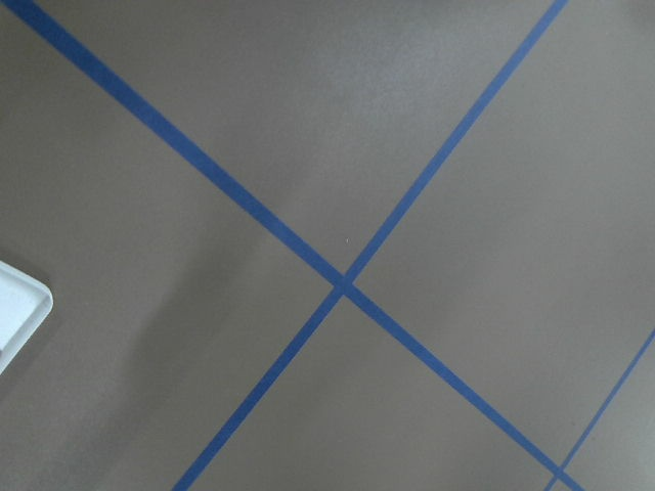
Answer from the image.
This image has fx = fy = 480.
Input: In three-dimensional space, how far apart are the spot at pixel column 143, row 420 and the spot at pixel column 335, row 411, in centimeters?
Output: The distance is about 13.9 centimeters.
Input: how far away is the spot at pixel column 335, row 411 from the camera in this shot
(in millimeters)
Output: The depth is 362 millimeters.
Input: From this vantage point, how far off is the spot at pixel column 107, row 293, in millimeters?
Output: Maybe 265 millimeters.
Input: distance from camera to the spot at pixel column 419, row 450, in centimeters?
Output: It's 41.7 centimeters away.
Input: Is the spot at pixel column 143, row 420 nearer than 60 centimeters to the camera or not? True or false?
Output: true
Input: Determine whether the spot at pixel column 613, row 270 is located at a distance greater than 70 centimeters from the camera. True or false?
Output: false
